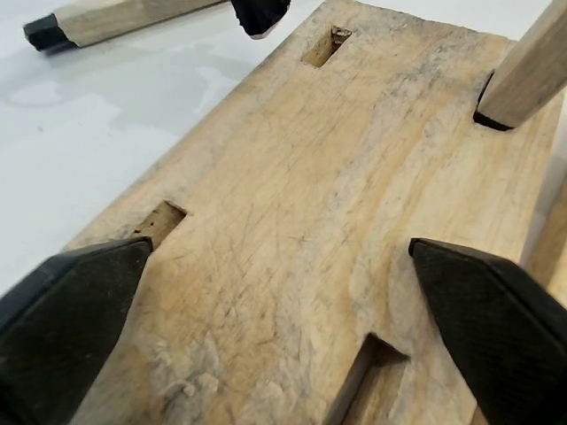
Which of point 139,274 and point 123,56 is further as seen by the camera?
point 123,56

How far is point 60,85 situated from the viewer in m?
0.182

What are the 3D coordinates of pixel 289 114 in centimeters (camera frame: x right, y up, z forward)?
(0.3, 5.5, 13.0)

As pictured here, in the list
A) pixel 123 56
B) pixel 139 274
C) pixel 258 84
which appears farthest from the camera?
pixel 123 56

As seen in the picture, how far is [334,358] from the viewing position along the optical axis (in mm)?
80

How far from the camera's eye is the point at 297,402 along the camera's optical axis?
79mm

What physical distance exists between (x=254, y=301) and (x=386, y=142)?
8.9 centimetres

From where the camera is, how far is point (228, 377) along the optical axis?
82 millimetres

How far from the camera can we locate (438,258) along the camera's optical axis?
0.080 meters

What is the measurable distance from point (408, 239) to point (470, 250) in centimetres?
2.3

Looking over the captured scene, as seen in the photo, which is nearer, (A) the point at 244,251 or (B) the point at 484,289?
(B) the point at 484,289

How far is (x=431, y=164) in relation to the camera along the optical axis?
0.115 meters

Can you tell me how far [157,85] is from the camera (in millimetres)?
184

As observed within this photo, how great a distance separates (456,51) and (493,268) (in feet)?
0.457

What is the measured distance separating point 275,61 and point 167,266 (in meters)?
0.122

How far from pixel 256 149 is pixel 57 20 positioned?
0.609ft

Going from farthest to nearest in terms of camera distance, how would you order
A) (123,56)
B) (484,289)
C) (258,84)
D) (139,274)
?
(123,56) > (258,84) > (139,274) > (484,289)

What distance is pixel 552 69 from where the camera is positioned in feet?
0.325

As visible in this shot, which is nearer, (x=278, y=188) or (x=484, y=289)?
(x=484, y=289)

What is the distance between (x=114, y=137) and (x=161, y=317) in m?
0.128

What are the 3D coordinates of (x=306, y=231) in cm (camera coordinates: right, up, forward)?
(0.9, -0.1, 9.7)

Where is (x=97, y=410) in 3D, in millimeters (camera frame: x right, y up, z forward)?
(-55, -54, 79)

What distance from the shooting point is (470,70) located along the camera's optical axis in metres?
0.138
